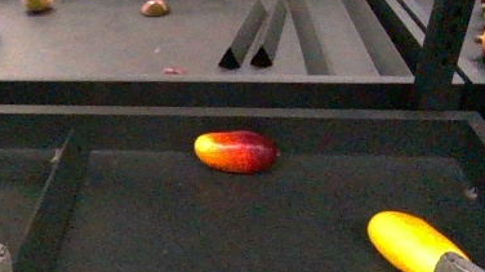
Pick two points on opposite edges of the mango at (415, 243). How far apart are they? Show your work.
Physical span ≈ 6.4 cm
Endpoints: (397, 267), (430, 225)
Span in pixels = √((430 − 397)² + (267 − 225)²) = 53 px
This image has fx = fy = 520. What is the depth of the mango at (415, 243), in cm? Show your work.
Depth = focal length × physical span ÷ span in pixels = 520 × 6.4 ÷ 53 = 62.8 cm
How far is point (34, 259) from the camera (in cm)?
61.2
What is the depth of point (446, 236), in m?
0.672
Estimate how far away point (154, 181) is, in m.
0.791
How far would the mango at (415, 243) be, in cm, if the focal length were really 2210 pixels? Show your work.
Depth = focal length × physical span ÷ span in pixels = 2210 × 6.4 ÷ 53 = 266.9 cm
